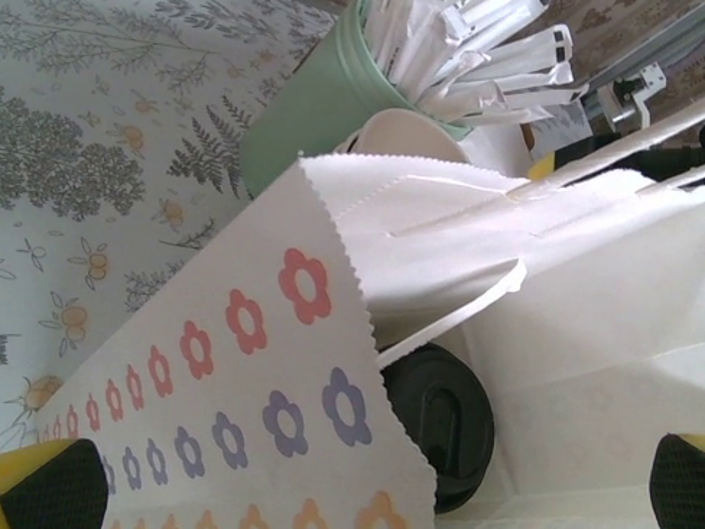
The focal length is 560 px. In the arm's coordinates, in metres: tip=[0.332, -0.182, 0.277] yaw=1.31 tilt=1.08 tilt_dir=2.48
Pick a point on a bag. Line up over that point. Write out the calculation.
Bag: at (260, 386)
Spot straight below the gripper: (367, 464)
Gap right in the image: about -0.008 m
Gap up in the image: about 0.019 m
Image right, in the arm's axes = (cos(yaw), sin(yaw)) = (cos(1.31), sin(1.31)) = (0.258, 0.966)
Image up, in the arm's axes = (-sin(yaw), cos(yaw)) = (-0.966, 0.258)
Move = gap right * image right + gap up * image up = -0.008 * (0.258, 0.966) + 0.019 * (-0.966, 0.258) = (-0.020, -0.003) m
New position = tip + move = (0.332, -0.182) + (-0.020, -0.003) = (0.312, -0.185) m
Distance to move = sqrt((-0.020)^2 + (-0.003)^2) = 0.02022 m
Lined up before moving (within 0.02 m)? 0.02022 >= 0.02, so no
